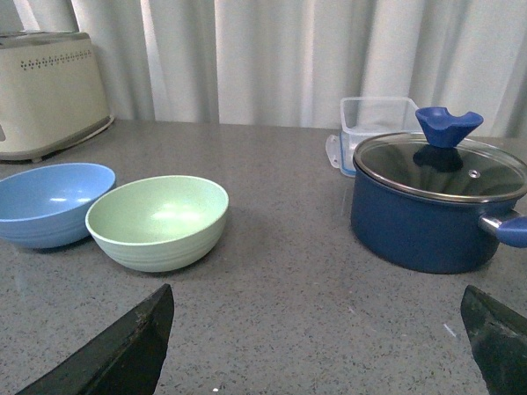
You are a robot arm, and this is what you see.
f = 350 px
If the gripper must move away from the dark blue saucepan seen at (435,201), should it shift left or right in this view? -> left
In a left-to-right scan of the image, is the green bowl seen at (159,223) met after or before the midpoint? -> before
